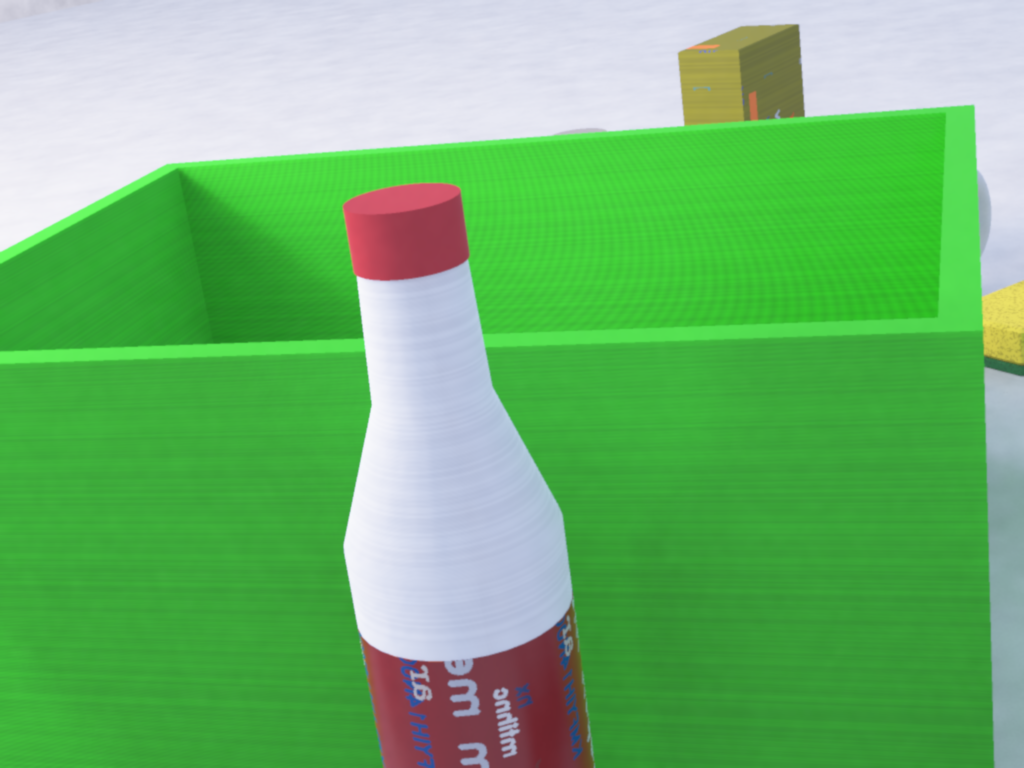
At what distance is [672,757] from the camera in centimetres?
50.5

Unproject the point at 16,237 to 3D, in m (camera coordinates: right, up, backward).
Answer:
(-0.466, 0.138, -1.478)

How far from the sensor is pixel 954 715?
18.64 inches

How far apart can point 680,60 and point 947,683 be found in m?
0.553

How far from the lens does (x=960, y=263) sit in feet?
1.595

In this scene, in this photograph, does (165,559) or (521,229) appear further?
(521,229)

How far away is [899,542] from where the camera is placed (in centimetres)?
45.8

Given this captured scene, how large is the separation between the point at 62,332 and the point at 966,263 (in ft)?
1.303

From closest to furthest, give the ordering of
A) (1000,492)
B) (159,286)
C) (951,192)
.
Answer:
1. (951,192)
2. (1000,492)
3. (159,286)

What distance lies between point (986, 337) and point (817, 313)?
16.1cm

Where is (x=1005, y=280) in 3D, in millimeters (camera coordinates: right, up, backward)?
(312, 66, -994)

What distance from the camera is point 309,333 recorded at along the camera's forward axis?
2.664 ft

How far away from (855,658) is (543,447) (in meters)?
0.114

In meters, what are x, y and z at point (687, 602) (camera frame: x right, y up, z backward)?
(0.054, -0.067, -0.483)

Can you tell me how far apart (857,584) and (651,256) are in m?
0.309

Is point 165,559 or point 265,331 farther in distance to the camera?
point 265,331

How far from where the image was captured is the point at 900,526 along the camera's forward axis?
0.456 metres

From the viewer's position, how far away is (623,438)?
468mm

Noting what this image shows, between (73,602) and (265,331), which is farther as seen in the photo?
(265,331)

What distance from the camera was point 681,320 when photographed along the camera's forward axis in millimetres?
757

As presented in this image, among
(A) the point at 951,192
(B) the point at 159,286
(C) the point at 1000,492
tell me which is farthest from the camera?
(B) the point at 159,286

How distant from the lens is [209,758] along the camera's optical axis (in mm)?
556

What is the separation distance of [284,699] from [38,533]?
0.334 ft
